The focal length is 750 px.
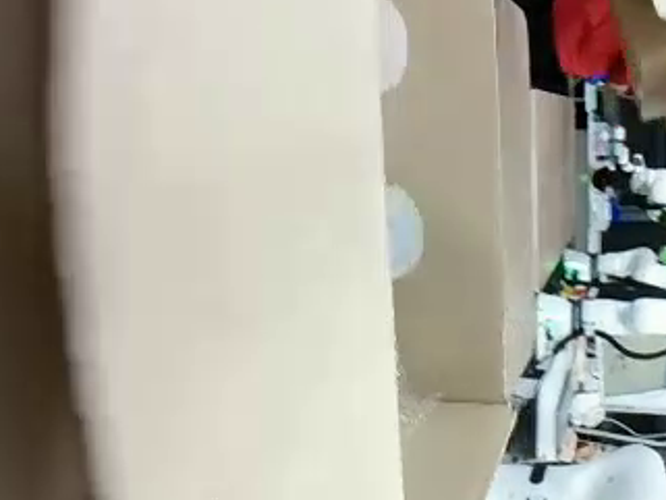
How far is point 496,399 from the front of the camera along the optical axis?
25.48 inches

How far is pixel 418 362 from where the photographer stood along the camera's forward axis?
1.989ft

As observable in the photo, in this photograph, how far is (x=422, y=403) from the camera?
650mm

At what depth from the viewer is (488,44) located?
1.696 feet

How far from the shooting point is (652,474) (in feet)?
3.798

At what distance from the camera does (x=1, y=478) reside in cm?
22.1

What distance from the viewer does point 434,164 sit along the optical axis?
1.778ft

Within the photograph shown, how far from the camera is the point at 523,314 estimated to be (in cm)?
117.5

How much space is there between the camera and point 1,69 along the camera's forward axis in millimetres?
225
